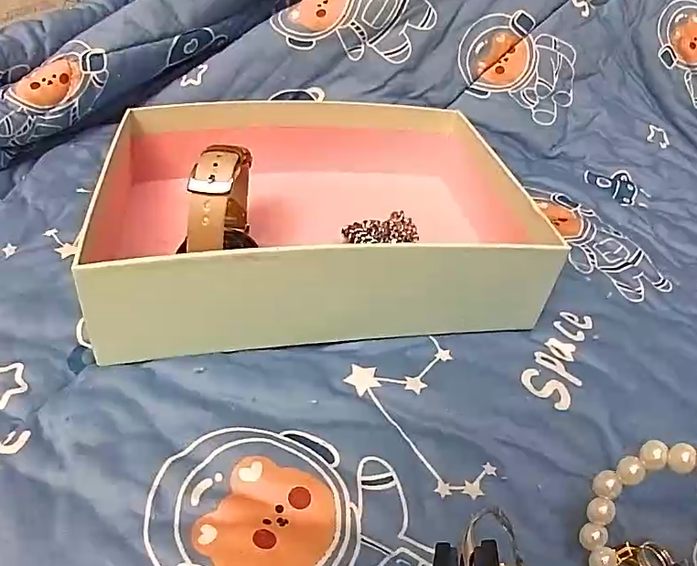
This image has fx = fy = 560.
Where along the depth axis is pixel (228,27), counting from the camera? Approximately 0.393 meters.
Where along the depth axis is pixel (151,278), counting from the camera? Approximately 0.192 meters.
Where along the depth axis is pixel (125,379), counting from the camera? Approximately 0.203 meters.
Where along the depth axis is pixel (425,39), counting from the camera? Approximately 0.393 meters.
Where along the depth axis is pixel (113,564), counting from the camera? Approximately 0.144 meters.
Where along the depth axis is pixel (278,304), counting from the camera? Approximately 0.212 meters.
